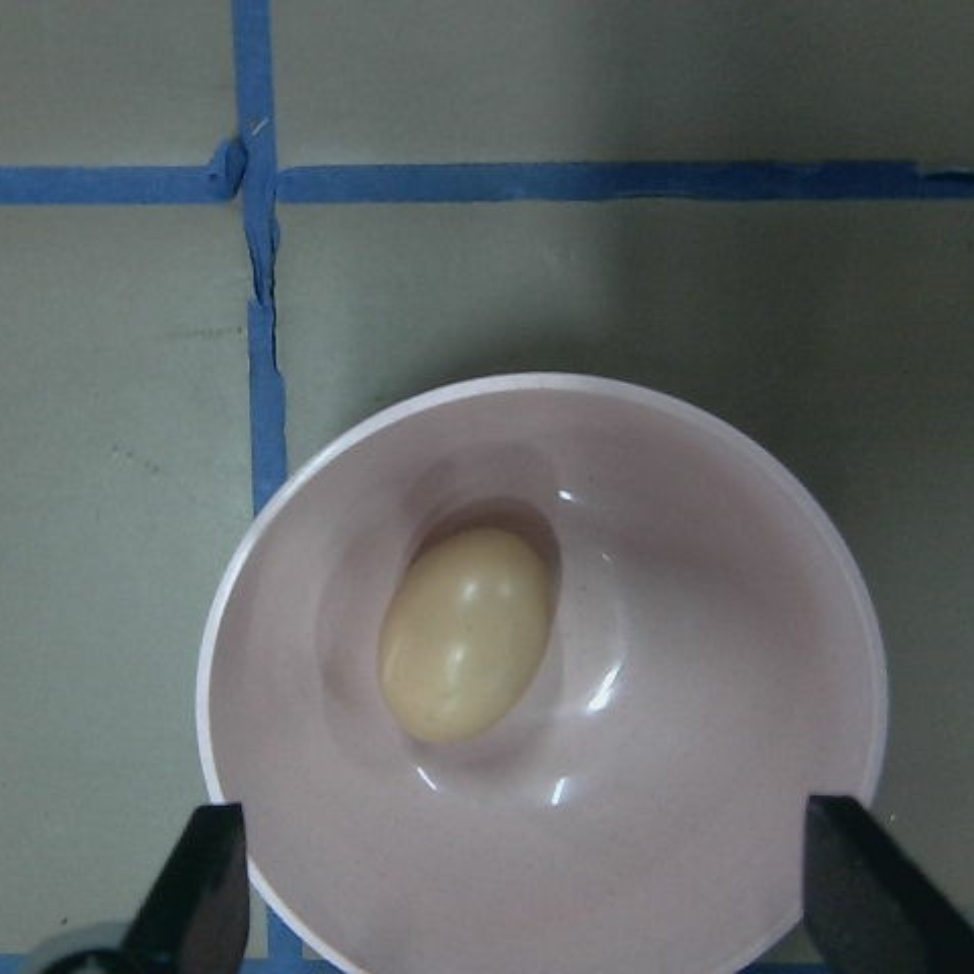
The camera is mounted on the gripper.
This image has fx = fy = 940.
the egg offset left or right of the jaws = Left: 0.7 cm.
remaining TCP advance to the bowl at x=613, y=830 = 8.9 cm.
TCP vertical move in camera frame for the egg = Up.
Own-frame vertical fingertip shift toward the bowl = Down.
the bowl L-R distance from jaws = Right: 3.2 cm.
